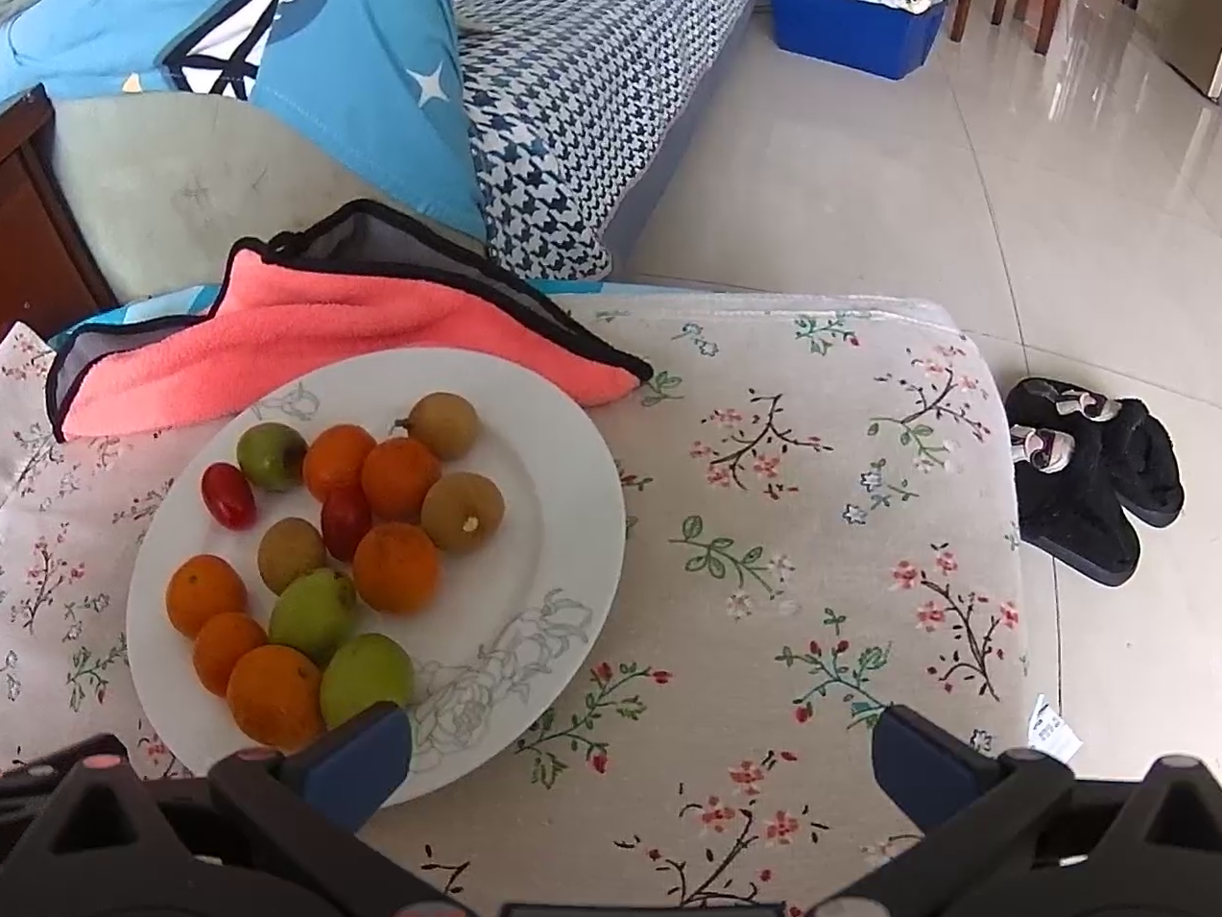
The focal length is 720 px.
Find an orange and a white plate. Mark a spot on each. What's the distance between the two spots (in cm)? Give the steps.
Orange: pixel (396, 569), depth ≈ 22.4 cm
White plate: pixel (518, 614), depth ≈ 23.6 cm
Offset in the image plane ≈ 4.2 cm
Depth offset = 23.6 − 22.4 = 1.2 cm
Straight-line distance = √(offset in the image plane² + depth offset²) = √(4.2² + 1.2²) = 4.4 cm
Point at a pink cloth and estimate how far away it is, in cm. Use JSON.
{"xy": [278, 323], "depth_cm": 30.3}
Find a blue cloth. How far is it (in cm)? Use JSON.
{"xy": [348, 41], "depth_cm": 25.9}
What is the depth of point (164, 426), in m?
0.31
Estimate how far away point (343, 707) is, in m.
0.20
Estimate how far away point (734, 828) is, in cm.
20.5
